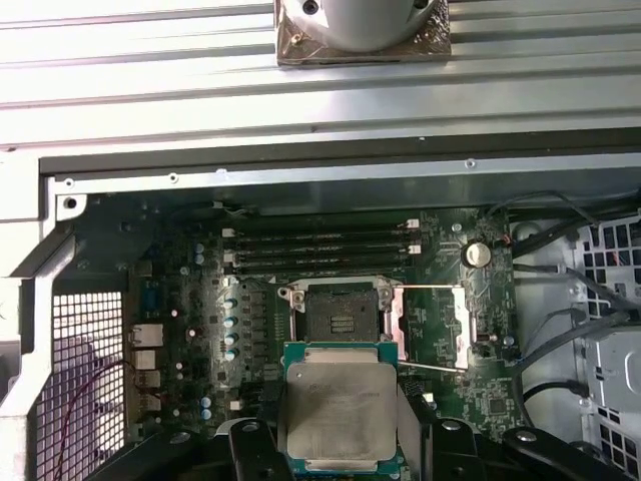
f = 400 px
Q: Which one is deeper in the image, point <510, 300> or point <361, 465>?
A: point <510, 300>
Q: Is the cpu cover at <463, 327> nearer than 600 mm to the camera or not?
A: Yep.
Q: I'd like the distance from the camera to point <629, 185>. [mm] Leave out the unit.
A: 281
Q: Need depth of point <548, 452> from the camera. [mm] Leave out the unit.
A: 96
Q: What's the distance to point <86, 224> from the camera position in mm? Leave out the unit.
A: 208
